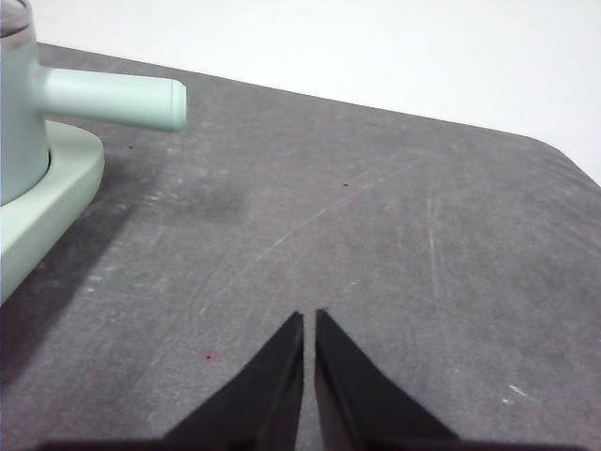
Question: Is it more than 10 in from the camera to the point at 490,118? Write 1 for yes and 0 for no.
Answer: 1

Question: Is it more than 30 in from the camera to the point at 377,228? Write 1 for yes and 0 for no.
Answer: 0

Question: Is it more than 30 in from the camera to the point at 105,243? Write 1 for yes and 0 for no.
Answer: 0

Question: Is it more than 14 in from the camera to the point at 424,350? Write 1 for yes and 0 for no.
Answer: 0

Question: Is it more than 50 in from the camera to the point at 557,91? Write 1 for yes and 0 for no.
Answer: 0

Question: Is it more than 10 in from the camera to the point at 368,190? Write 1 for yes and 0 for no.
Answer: 1

